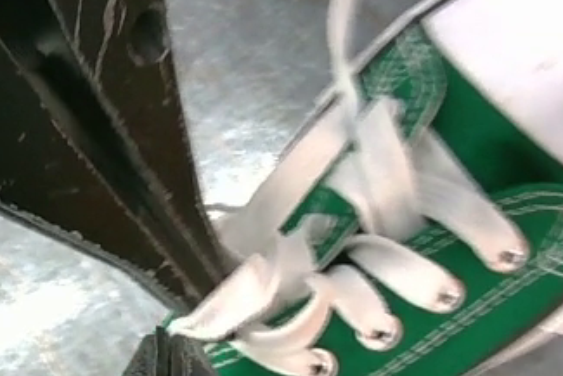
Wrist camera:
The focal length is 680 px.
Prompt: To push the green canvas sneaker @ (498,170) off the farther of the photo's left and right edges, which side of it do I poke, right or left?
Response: right

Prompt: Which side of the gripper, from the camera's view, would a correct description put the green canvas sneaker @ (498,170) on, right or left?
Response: right

